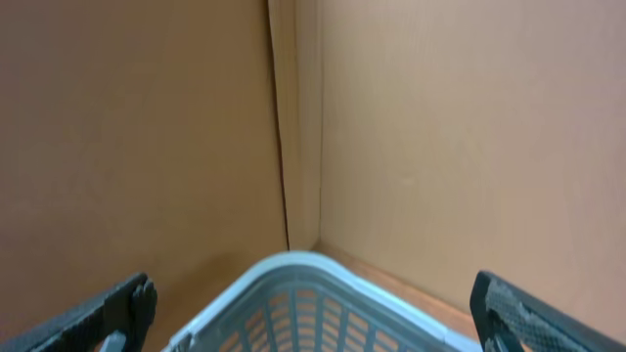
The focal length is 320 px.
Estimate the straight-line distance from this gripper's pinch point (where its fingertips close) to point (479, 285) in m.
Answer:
0.049

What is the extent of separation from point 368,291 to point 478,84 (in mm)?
314

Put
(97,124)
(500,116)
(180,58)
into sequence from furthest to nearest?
(500,116) > (180,58) > (97,124)

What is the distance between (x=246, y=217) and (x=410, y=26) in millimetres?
407

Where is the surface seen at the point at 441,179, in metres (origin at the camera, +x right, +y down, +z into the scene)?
(0.216, 0.004, 0.533)

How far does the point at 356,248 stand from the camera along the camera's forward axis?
73.8cm

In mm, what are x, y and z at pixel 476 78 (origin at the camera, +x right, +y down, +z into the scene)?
(223, -134, 429)

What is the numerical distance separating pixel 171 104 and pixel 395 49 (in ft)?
1.076

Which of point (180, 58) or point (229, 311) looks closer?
point (229, 311)

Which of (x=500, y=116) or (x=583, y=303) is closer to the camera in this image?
(x=500, y=116)

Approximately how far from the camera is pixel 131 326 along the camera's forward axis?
0.084 meters

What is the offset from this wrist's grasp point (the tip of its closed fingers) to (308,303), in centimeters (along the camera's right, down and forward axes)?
(-0.5, 12.2, 29.4)

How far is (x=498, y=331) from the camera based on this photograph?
0.082m

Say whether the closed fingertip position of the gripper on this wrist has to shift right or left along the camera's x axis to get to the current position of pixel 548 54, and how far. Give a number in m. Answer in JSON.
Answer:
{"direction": "right", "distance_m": 0.280}

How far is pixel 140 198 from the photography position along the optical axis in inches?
15.74

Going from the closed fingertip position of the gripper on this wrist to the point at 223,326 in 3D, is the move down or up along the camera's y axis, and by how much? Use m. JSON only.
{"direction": "down", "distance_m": 0.126}

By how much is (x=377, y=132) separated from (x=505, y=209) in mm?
238

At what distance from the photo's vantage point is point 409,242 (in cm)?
63.9

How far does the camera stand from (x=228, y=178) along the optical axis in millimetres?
509

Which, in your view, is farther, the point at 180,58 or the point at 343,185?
the point at 343,185

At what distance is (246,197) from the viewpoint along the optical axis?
559 millimetres

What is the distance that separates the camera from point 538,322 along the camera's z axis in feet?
0.221

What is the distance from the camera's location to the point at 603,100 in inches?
14.24

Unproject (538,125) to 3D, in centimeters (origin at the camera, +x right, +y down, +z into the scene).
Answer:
(29.5, -6.7, 41.2)

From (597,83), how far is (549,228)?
212 millimetres

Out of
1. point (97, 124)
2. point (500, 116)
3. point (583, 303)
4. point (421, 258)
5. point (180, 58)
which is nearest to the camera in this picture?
point (97, 124)

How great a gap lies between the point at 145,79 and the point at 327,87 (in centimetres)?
31.3
